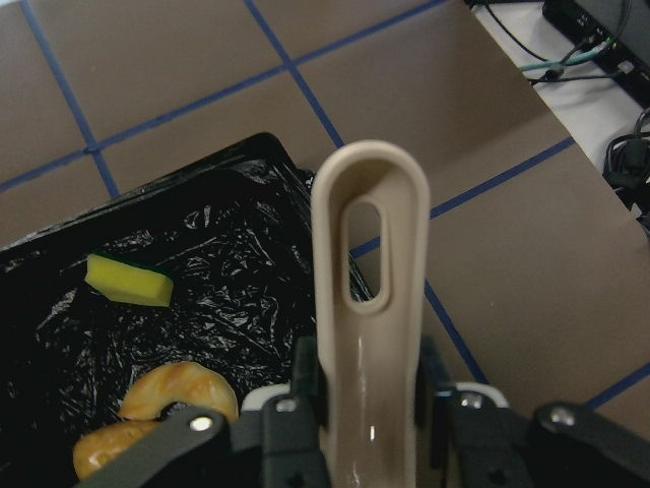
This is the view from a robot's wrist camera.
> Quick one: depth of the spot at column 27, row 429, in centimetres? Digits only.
42.5
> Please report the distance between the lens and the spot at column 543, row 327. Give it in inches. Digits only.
18.6
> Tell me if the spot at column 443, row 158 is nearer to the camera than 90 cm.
Yes.
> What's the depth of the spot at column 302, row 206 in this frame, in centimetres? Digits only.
39.9
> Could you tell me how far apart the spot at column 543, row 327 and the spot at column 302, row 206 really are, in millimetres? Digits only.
272
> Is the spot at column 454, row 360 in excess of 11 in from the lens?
Yes.
